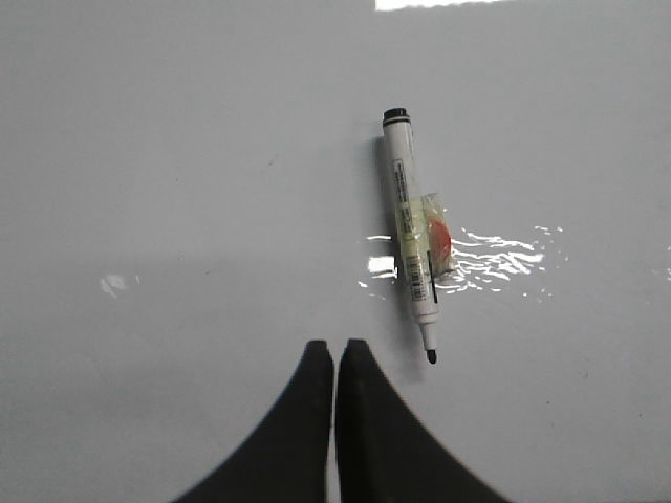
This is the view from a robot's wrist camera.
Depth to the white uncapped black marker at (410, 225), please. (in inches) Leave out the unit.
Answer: 10.8
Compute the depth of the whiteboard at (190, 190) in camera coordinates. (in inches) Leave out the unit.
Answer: 11.7
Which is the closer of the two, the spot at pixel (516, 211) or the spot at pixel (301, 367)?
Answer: spot at pixel (301, 367)
